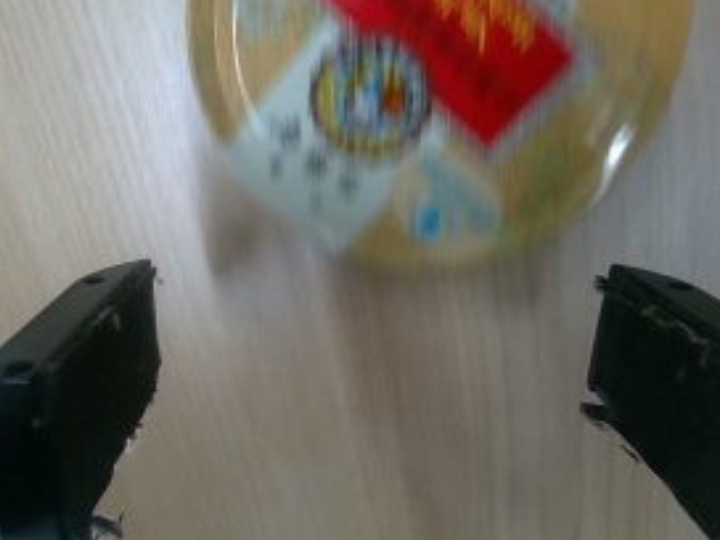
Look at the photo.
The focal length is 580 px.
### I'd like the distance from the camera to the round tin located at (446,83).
83mm

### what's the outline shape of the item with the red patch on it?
Round, cut off at the top

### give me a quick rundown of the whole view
A shiny gold circular container or lid with red and pale printed areas sits on a light wood-grain surface, partly out of frame at the top. Two black gripper jaws come in from the lower left and right, with nothing between them. The image is a bit blurry.

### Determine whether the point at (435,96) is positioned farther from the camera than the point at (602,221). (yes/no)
no

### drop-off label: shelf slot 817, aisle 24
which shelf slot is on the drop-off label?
Slot 817

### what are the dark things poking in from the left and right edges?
They're the two black jaws of the gripper, with ragged, worn-looking edges.

